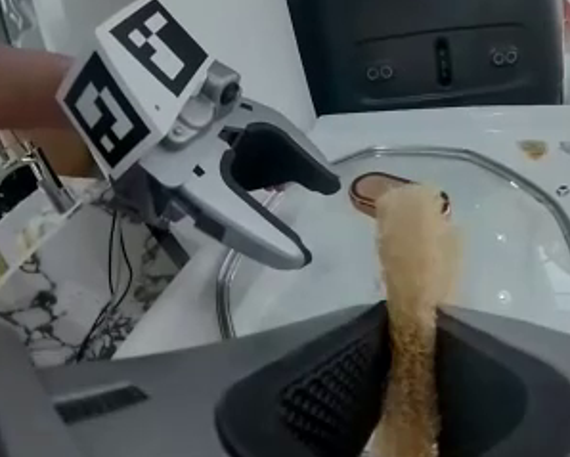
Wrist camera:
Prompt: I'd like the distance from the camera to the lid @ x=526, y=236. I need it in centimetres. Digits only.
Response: 20.1

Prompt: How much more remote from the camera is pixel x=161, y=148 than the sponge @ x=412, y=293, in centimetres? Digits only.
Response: 9.1

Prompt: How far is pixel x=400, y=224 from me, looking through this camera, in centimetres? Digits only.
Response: 9.4

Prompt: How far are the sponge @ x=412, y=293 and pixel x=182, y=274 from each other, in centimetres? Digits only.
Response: 23.5

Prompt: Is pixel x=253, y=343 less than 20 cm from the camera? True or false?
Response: true

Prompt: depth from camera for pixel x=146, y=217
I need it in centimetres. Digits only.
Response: 21.2

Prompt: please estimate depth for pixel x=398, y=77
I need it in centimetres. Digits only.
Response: 43.6

